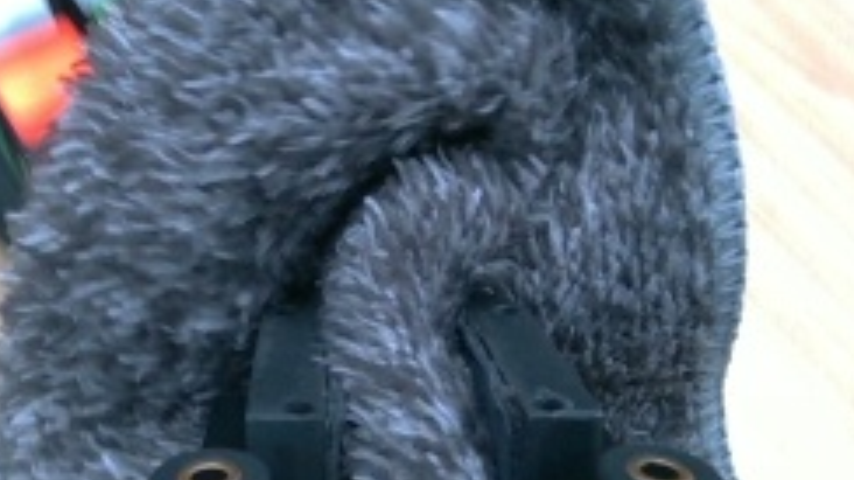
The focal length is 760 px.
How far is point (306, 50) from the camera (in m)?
0.09
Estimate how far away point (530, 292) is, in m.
0.09
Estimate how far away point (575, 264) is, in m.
0.09
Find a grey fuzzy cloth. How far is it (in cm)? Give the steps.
Pixel: (397, 113)
Endpoints: (11, 265), (737, 314)
Size in the image = √((737 − 11)² + (314 − 265)²) = 728 px
True size ≈ 8.8 cm
Distance = focal length × true size ÷ size in the image = 760 × 8.8 ÷ 728 = 9.2 cm
